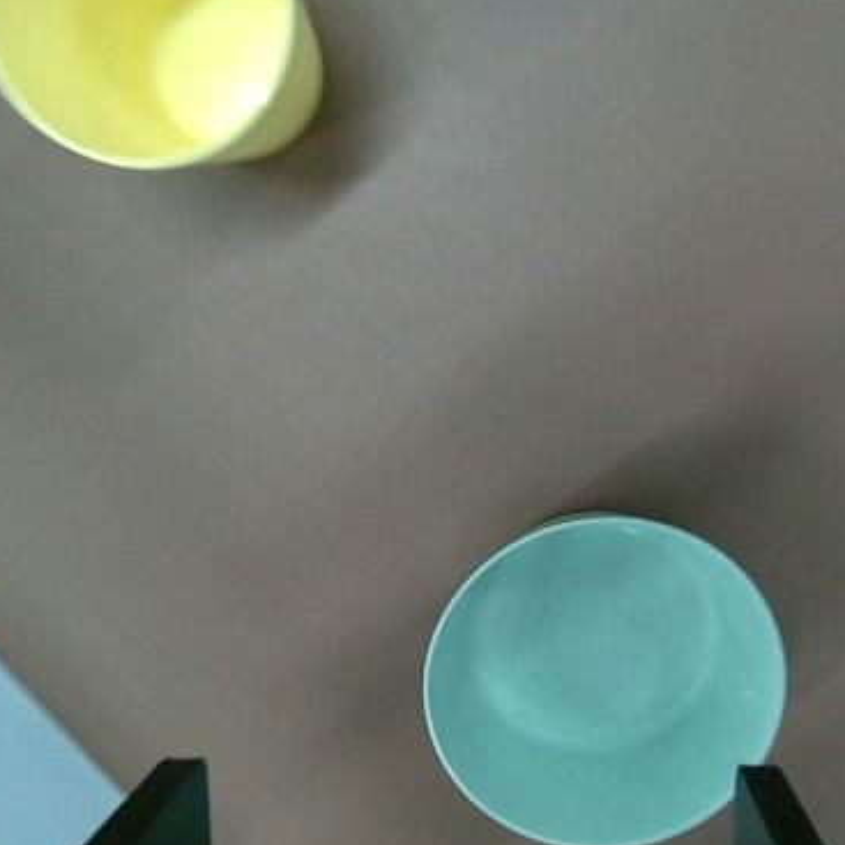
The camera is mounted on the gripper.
Does the end effector have to travel left to line up with the yellow cup at (134, 8)?
yes
Is moving up or moving down in the wrist cam view what aims the gripper at the yellow cup at (134, 8)?
up
How far must I push the gripper forward so the fingertips line up with the yellow cup at (134, 8) in cm?
around 10.3 cm
